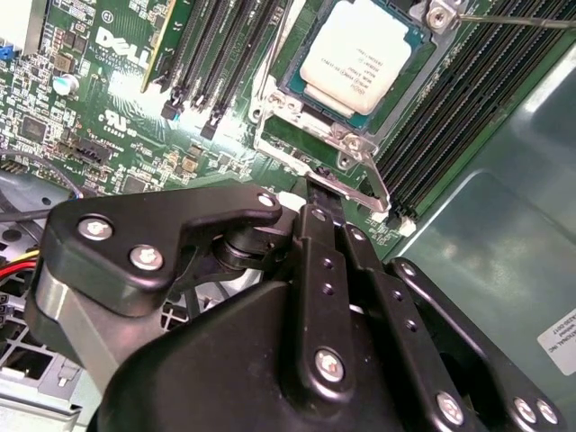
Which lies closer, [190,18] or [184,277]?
[184,277]

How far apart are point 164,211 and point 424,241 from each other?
17.3cm

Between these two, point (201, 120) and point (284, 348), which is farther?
point (201, 120)

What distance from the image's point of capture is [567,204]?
145 mm

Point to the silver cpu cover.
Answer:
(286, 160)

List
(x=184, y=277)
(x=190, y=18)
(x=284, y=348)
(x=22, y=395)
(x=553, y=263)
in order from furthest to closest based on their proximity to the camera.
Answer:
(x=22, y=395)
(x=190, y=18)
(x=553, y=263)
(x=184, y=277)
(x=284, y=348)

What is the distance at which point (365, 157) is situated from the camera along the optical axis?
0.645 feet

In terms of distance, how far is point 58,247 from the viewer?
2.56 inches

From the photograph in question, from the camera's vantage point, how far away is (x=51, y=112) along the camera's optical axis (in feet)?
0.612

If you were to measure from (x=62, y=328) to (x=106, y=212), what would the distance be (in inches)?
0.99

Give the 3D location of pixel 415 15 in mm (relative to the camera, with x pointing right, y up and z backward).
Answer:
(59, 92, -163)

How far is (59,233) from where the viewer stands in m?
0.066

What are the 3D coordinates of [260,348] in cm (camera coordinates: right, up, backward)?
(-0.5, -2.6, -6.9)

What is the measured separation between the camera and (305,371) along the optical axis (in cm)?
6.0

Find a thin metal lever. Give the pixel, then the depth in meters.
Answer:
(513,20), 0.132 meters

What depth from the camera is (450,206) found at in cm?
20.8

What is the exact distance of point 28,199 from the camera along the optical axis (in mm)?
226

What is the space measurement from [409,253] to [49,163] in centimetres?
22.1

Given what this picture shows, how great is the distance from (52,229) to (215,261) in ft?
0.169
